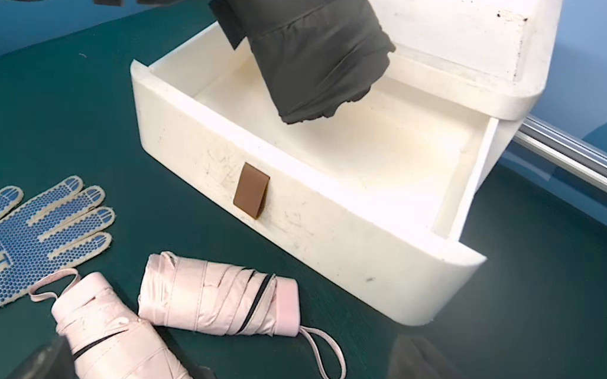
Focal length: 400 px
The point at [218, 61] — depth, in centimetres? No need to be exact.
39 cm
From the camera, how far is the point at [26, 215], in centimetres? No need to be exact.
43 cm
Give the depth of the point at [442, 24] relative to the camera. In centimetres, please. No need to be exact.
43 cm
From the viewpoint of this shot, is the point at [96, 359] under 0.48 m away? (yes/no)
yes
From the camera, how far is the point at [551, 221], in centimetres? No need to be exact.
62 cm
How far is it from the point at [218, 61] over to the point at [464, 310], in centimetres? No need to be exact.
37 cm
